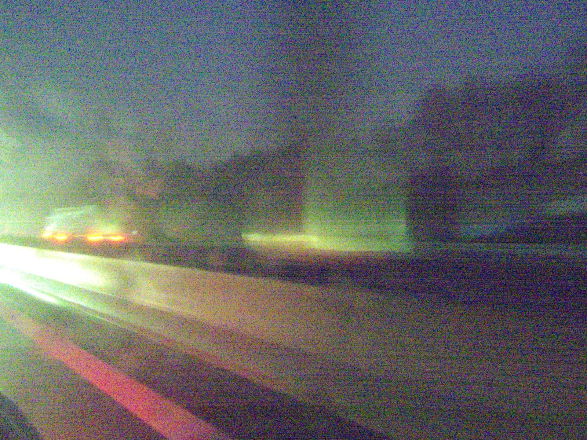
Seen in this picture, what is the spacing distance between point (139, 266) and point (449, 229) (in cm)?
2380

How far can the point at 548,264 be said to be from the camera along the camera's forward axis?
3966 mm

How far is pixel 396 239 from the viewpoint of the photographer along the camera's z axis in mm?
28895

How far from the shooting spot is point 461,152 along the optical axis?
28.6 m

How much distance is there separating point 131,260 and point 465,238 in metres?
23.9

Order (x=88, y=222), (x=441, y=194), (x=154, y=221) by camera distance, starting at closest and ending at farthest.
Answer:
(x=441, y=194) < (x=88, y=222) < (x=154, y=221)

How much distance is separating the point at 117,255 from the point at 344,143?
8903 millimetres

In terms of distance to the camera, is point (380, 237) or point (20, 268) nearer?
point (20, 268)

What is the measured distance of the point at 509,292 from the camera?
4.05 meters

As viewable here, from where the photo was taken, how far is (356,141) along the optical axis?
14.0 ft

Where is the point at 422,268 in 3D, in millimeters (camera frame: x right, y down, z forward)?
(1702, 619, 4853)

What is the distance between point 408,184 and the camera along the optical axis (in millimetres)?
28843

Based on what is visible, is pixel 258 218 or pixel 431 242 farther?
pixel 258 218

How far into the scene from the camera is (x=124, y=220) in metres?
37.5

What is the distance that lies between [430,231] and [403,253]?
308cm

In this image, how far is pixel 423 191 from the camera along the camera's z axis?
28410 mm

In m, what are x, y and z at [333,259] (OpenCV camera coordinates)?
(0.49, 0.46, 4.47)

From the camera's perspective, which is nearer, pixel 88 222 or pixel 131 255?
pixel 131 255

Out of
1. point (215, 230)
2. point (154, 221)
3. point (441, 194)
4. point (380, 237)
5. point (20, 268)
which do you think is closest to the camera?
point (20, 268)

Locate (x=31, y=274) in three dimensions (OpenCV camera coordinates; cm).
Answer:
(-664, 135, 921)

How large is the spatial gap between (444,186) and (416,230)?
3.79 metres

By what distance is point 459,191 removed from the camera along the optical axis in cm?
2702

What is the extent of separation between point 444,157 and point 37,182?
3037 centimetres
